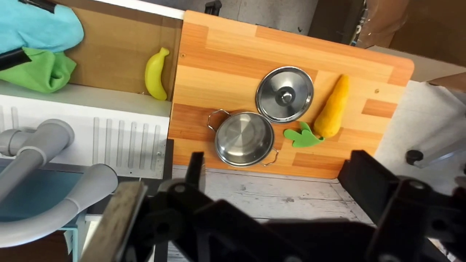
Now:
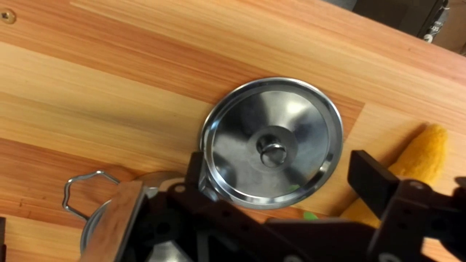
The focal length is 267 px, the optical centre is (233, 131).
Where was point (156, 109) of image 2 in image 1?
[236, 84]
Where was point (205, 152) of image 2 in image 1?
[256, 99]
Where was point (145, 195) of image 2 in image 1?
on the gripper
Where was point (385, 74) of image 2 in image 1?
[325, 58]
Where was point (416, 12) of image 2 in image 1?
[353, 9]
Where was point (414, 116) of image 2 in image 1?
[337, 72]
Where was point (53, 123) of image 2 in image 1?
[197, 94]
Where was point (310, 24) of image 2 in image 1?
[293, 43]
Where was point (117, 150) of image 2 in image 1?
[221, 103]
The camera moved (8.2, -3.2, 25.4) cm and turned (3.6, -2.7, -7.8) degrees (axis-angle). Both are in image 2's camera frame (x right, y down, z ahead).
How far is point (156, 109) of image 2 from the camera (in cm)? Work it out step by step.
In image 1: (236, 84)
Lens distortion: small
With the camera's turn undone = (236, 84) rotated by (-3.6, 2.7, 7.8) degrees = (254, 103)
Disparity in x = 254 - 156 = 98 px
Pixels from centre = 254 - 233 = 21 px
Depth = (focal length · move right - pixels from centre · move ahead) / disparity = (267 · 8.2 - 21 · 25.4) / 98 = (2189.4 - 533.4) / 98 = 1656 / 98 = 16.9 cm
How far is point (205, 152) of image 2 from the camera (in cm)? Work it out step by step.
In image 1: (256, 99)
Lens distortion: small
With the camera's turn undone = (256, 99) rotated by (-3.6, 2.7, 7.8) degrees = (272, 120)
Disparity in x = 272 - 205 = 67 px
Pixels from centre = 272 - 233 = 39 px
Depth = (focal length · move right - pixels from centre · move ahead) / disparity = (267 · 8.2 - 39 · 25.4) / 67 = (2189.4 - 990.6) / 67 = 1198.8 / 67 = 17.9 cm
